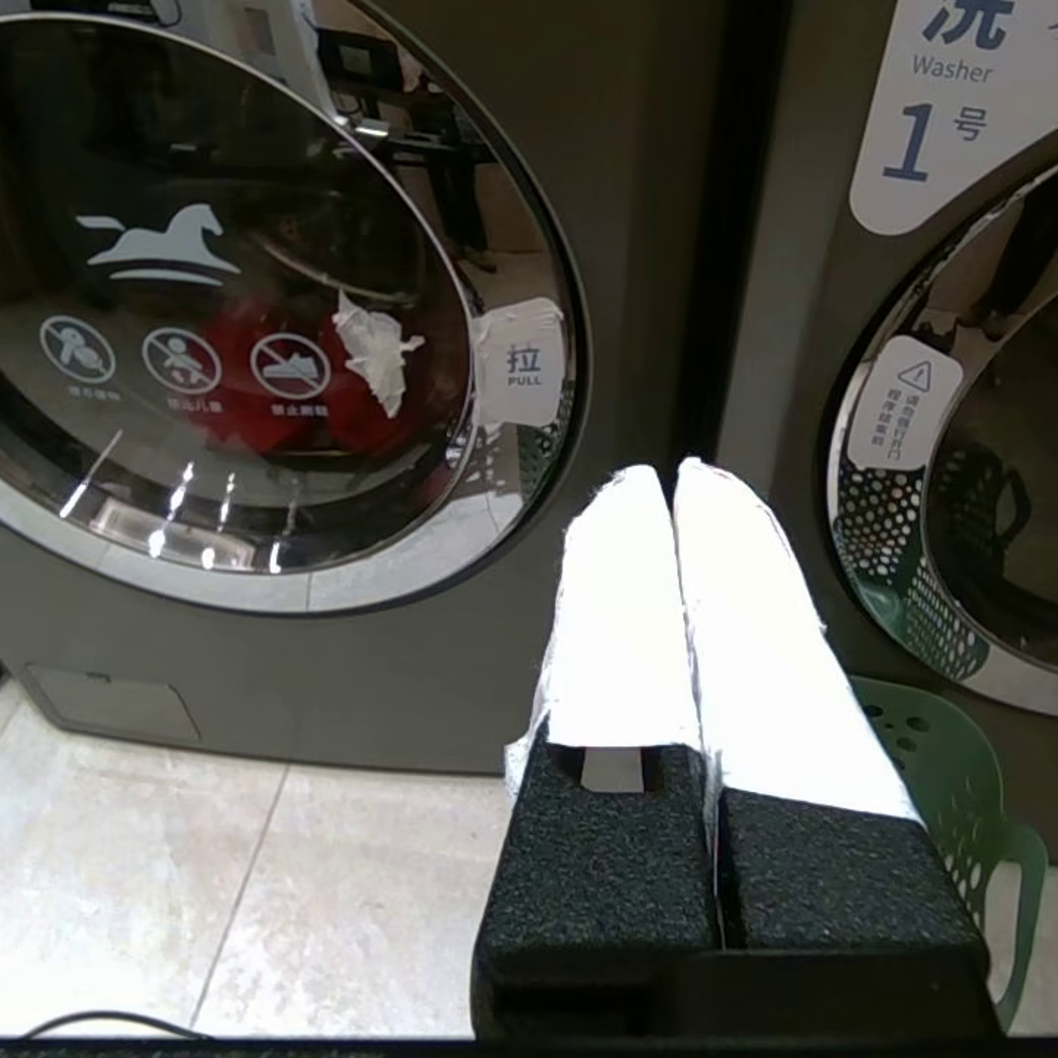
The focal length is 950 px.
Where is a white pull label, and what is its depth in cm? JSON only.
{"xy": [911, 387], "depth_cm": 57.9}
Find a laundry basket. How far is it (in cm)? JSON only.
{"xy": [936, 747], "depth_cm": 81.0}
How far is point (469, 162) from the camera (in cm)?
53.4
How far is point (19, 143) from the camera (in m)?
0.554
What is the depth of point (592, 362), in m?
0.635
